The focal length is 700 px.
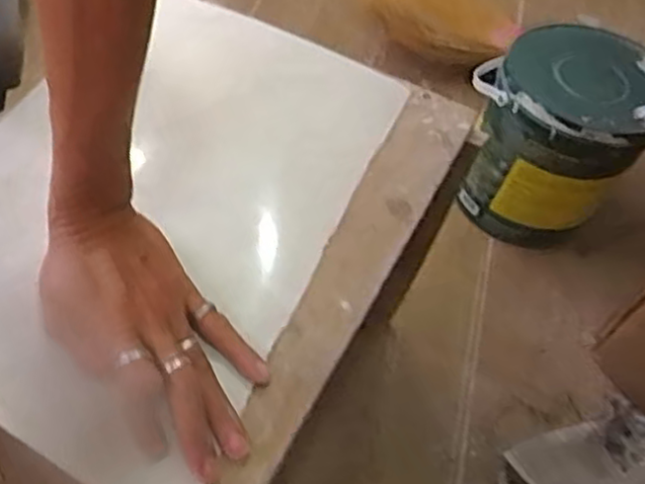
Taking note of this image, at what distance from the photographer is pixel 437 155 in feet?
1.80

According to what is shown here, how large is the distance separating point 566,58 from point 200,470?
67.9 centimetres

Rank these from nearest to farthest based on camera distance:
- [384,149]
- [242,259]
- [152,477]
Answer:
[152,477] < [242,259] < [384,149]

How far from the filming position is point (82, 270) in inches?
15.10

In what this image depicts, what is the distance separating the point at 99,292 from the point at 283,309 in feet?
0.39

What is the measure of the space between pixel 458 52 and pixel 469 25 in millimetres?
125

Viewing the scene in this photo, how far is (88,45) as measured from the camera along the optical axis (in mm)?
329

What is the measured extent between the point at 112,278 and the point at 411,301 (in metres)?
0.53

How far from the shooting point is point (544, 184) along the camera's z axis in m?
0.85

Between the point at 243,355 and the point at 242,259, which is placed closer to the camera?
the point at 243,355

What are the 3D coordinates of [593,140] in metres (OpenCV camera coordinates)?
(0.270, -0.108, 0.802)

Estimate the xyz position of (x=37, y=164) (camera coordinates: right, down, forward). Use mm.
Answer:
(-209, -56, 483)

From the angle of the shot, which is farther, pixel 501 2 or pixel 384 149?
pixel 501 2

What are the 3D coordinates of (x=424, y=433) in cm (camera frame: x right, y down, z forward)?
(9.7, 19.5, 78.2)

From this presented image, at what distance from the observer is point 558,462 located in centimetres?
75.5

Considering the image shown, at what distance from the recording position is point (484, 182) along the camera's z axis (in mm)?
909

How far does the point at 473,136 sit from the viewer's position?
0.59 metres

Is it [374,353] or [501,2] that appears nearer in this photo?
[374,353]

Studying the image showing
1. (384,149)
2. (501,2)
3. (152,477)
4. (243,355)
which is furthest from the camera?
(501,2)

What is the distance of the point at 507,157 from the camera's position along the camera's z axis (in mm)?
862

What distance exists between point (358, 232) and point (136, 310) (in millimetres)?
173

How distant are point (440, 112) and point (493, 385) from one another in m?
0.38

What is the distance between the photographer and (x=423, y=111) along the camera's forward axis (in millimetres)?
571
